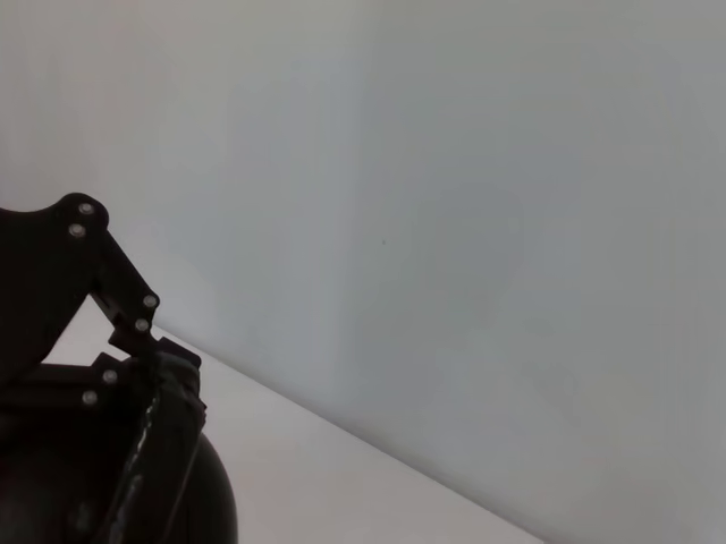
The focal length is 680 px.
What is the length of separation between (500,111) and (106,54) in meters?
0.427

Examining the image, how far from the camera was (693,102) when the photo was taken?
0.301m

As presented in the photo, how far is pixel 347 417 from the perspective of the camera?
1.689 ft

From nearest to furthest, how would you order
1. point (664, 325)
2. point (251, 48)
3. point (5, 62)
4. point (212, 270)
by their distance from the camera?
point (664, 325)
point (251, 48)
point (212, 270)
point (5, 62)

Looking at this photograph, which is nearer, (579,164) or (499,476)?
(579,164)

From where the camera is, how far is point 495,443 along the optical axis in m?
0.422

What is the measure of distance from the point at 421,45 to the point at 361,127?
2.71 inches

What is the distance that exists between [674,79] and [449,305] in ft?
0.588

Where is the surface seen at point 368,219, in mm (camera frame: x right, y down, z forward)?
(-2, -36, 454)

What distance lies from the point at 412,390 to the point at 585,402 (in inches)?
4.96

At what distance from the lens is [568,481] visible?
1.279ft

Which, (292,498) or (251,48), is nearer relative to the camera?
(292,498)

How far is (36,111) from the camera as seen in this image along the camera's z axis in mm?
760

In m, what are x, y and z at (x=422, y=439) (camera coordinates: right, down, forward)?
(0.035, 0.112, 0.465)

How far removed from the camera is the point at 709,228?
309 mm

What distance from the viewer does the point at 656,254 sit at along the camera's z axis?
0.328 metres

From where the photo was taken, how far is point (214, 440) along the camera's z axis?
49.5 centimetres
